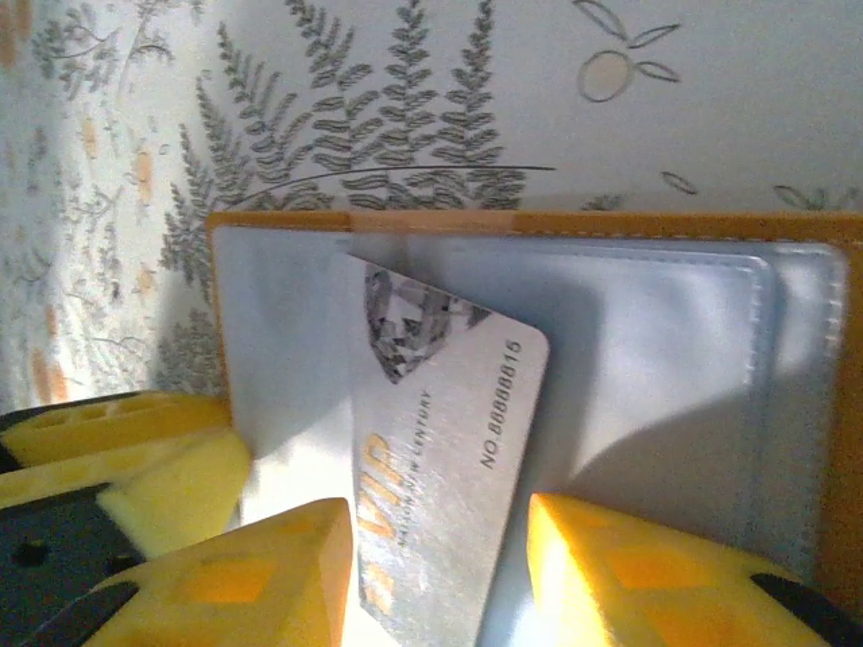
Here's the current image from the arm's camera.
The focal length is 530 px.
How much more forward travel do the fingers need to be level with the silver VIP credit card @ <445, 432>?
Around 1.4 cm to go.

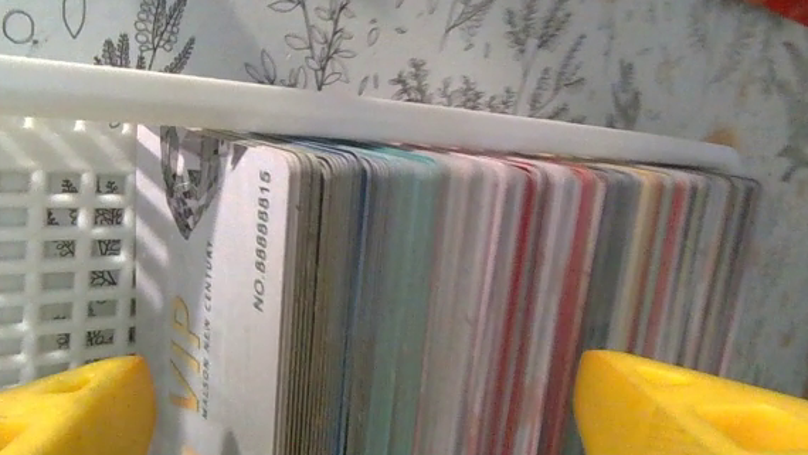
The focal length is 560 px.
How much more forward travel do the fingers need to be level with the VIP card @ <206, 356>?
Around 1.4 cm to go.

